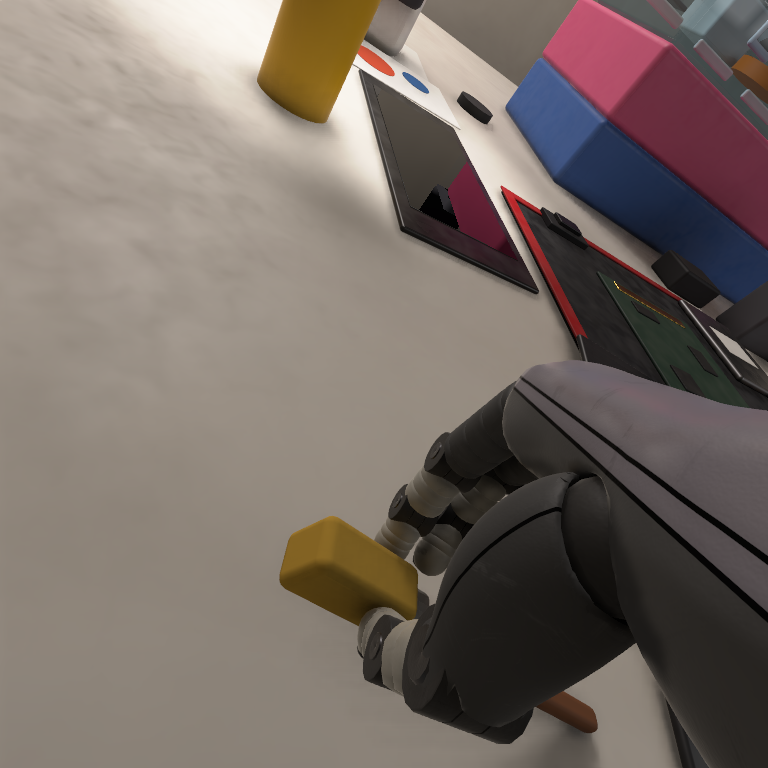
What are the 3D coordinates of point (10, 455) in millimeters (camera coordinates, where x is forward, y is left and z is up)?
(185, 151, -29)

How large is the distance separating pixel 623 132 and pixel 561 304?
780mm

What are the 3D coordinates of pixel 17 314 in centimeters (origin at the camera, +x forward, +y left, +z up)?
(22.3, 17.8, 3.4)

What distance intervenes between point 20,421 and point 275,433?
11.4cm

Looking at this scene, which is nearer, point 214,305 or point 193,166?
point 214,305

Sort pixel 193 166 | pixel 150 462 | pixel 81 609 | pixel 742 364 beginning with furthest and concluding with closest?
1. pixel 742 364
2. pixel 193 166
3. pixel 150 462
4. pixel 81 609

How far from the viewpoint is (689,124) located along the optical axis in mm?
1085

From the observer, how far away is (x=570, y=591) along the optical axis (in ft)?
0.223

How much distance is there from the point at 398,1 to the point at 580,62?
1.834ft

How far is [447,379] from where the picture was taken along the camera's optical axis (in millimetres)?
381

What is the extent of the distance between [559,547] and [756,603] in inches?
1.10

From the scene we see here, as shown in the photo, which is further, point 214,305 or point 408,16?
point 408,16

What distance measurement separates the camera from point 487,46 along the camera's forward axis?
2505 mm

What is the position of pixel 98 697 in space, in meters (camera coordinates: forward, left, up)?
(0.156, 0.097, -0.107)

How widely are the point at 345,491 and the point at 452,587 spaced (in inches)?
7.08

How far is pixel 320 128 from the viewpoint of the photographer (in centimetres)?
57.4

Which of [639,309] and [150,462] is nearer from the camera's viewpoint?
[150,462]

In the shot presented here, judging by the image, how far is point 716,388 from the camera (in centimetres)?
74.2

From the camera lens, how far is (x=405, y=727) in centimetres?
20.0

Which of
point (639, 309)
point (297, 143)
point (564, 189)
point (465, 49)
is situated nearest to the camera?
point (297, 143)

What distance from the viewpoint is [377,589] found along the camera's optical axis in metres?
0.146

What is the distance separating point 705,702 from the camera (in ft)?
0.159

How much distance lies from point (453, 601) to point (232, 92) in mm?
582
